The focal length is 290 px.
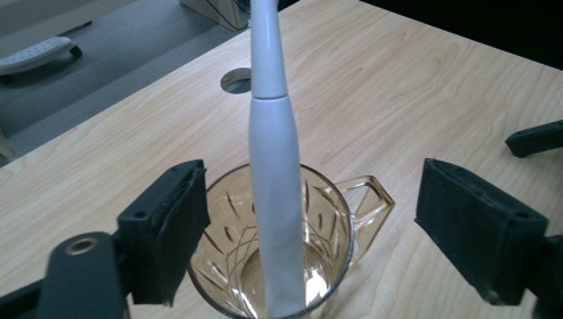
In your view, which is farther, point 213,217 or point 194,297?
point 194,297

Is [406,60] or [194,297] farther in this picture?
[406,60]

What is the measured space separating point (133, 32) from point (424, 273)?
1.880m

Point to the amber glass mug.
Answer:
[230,230]

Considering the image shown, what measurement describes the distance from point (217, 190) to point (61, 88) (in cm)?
163.8

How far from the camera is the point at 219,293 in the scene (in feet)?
0.489

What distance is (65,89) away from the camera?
4.476 feet

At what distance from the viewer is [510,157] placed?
26.0 cm

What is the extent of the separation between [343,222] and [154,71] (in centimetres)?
148.4

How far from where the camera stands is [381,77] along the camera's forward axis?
338 mm

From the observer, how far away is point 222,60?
38.5 centimetres

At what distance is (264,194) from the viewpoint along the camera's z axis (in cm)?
13.2

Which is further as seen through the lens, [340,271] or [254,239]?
[254,239]

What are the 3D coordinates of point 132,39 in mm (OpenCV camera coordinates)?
(-829, -667, 1585)

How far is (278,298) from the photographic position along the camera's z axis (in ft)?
0.522

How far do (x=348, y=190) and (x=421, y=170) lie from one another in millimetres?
71

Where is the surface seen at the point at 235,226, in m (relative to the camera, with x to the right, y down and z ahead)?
(-0.029, 0.042, 0.183)

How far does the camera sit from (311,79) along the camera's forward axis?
0.347 metres
